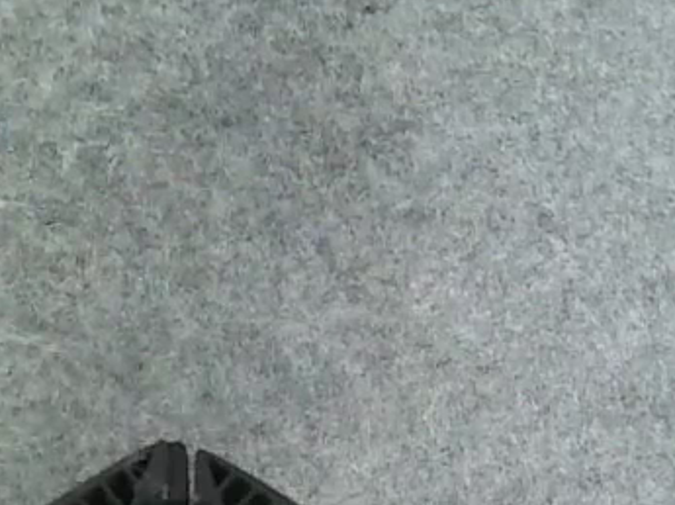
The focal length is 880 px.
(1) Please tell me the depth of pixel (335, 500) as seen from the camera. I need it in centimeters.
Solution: From the lens, pixel (335, 500) is about 25.3 cm away.
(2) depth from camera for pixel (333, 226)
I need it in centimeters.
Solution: Pixel (333, 226) is at a depth of 26.1 cm.
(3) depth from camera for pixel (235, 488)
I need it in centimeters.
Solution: From where the picture was taken, pixel (235, 488) is about 12.1 cm away.
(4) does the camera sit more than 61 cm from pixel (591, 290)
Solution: nope
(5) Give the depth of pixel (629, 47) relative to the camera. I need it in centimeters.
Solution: The camera is separated from pixel (629, 47) by 29.7 cm.
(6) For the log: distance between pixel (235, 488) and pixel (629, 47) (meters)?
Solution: The distance of pixel (235, 488) from pixel (629, 47) is about 0.227 m.
